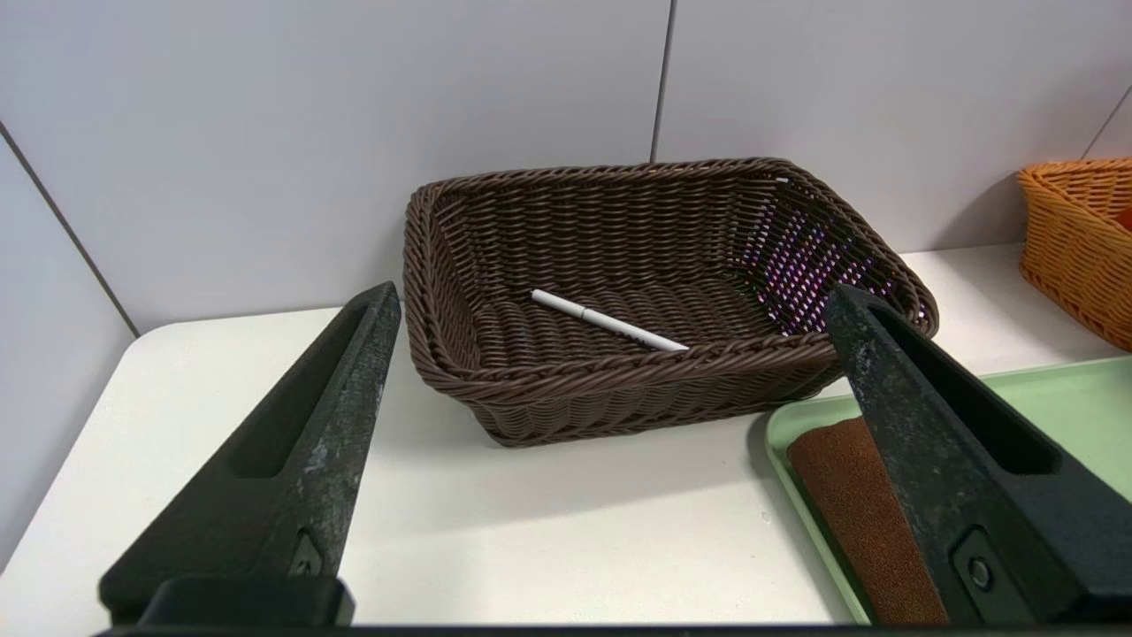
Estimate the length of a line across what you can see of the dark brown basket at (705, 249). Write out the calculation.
Actual size: about 19.1 cm
Edge pixels: (653, 164), (685, 423)
Size in the image = sqrt((685 - 653)^2 + (423 - 164)^2) = 261 px
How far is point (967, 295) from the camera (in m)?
0.497
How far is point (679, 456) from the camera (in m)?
0.361
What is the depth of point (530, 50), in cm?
36.1
